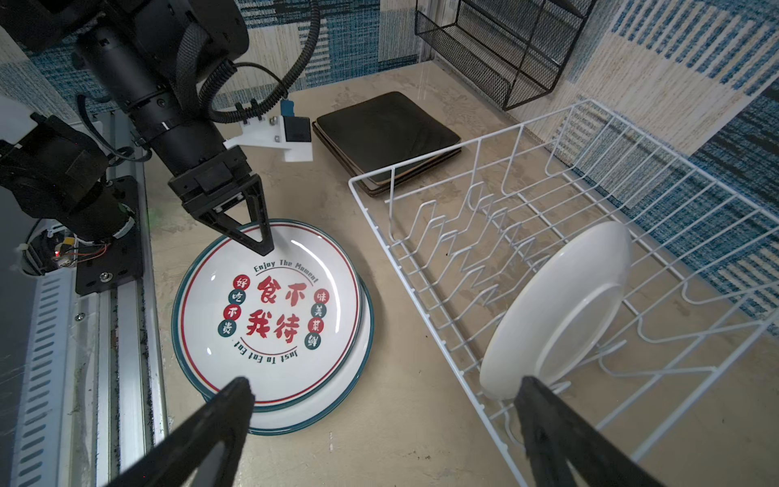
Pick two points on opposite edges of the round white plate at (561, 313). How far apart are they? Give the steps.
Actual size ≈ 17.6 cm
Edge pixels: (491, 397), (628, 232)
Size in the image = √((628 - 491)² + (397 - 232)²) = 214 px
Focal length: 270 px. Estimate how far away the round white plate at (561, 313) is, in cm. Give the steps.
Depth = focal length × actual size / size in the image = 270 × 17.6 / 214 = 22.2 cm
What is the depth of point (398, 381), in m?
0.319
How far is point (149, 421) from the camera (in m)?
0.287
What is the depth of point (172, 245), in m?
0.400
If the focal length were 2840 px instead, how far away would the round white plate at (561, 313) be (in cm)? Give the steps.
Depth = focal length × actual size / size in the image = 2840 × 17.6 / 214 = 233.6 cm
